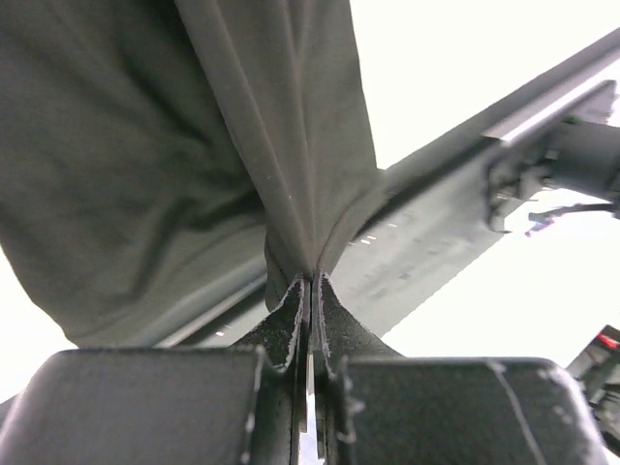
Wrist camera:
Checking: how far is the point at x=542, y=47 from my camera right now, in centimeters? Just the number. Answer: 30.5
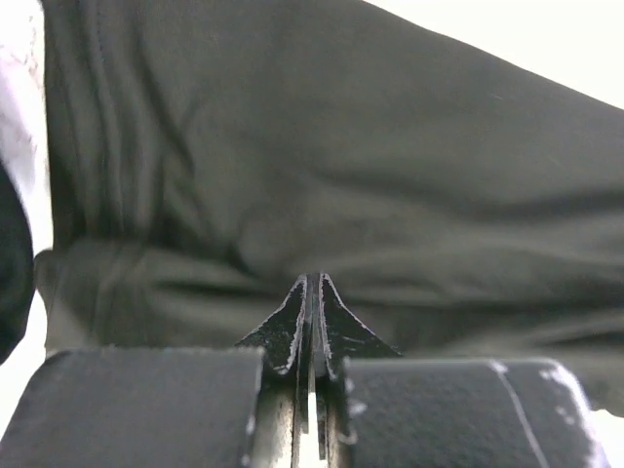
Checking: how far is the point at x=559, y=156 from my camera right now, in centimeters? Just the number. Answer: 18.3
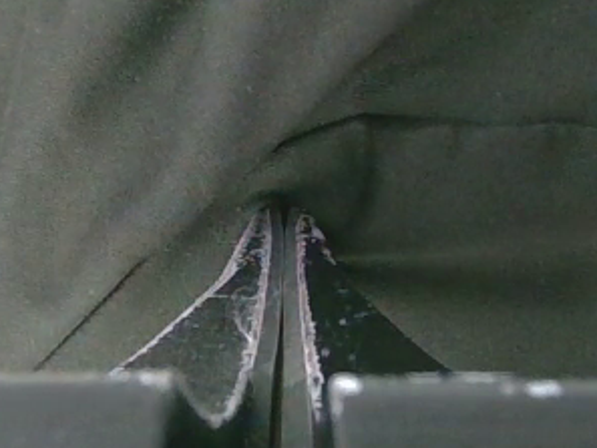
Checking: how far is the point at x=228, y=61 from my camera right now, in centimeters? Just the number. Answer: 13.6
